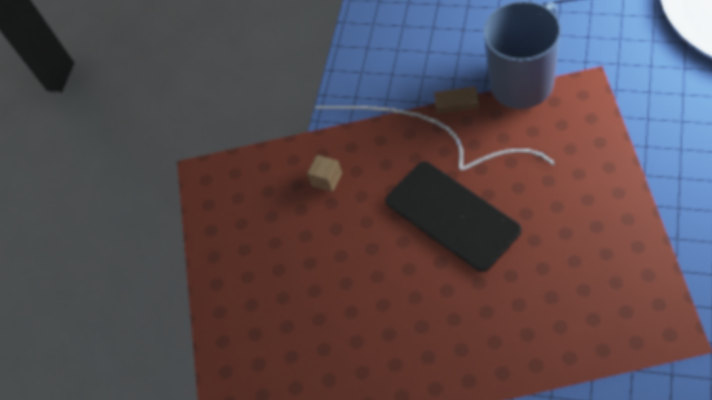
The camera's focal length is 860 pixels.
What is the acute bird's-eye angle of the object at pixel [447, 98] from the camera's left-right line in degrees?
About 3 degrees
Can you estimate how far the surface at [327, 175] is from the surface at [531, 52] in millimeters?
About 295 millimeters
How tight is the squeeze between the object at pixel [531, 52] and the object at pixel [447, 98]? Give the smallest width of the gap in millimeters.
About 17 millimeters
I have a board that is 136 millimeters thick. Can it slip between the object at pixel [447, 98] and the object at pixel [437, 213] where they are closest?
No
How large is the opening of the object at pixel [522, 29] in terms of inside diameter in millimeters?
About 82 millimeters
